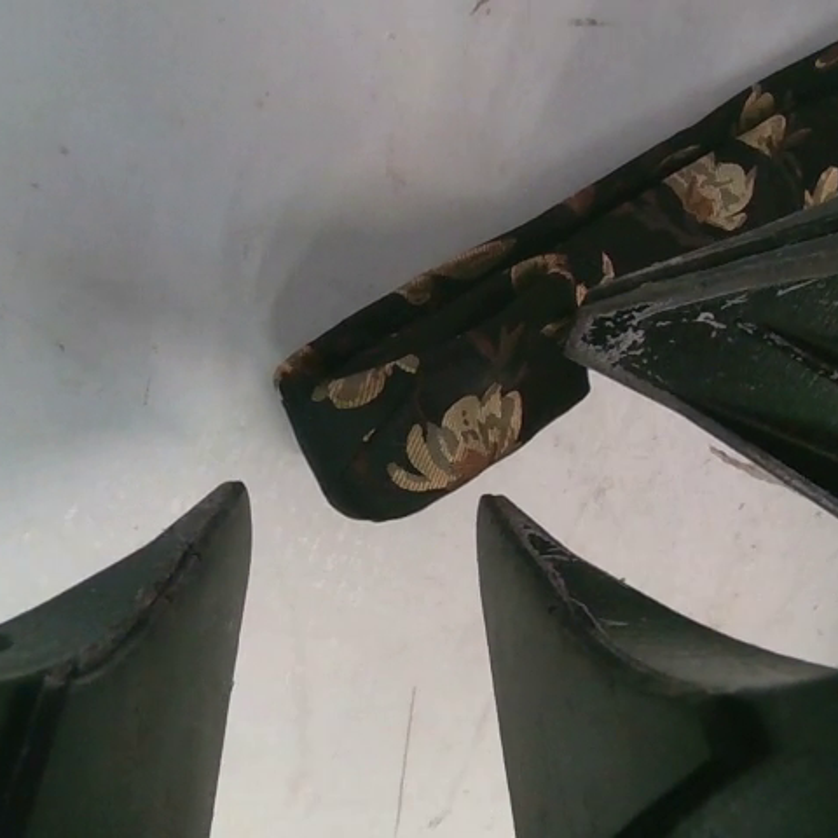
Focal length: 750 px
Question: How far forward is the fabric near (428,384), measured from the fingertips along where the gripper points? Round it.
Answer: About 3 centimeters, forward only.

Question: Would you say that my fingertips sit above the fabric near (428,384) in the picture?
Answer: No.

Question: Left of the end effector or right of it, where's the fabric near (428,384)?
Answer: My answer: right.

